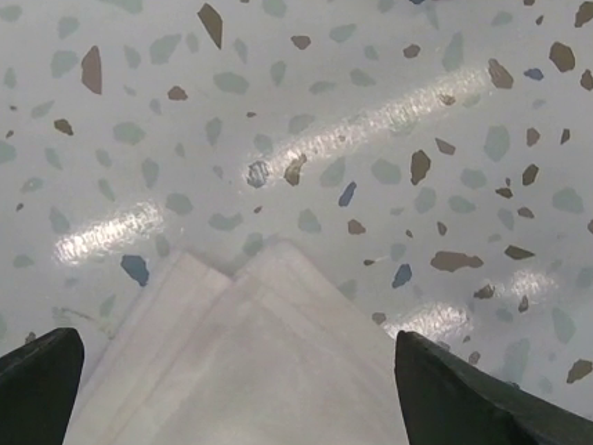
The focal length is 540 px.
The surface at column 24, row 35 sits 30.4 centimeters from the camera.
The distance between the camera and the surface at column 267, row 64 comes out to 31.9 centimeters.
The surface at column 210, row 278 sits 28.0 centimeters from the camera.
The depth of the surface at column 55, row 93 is 30.5 centimeters.
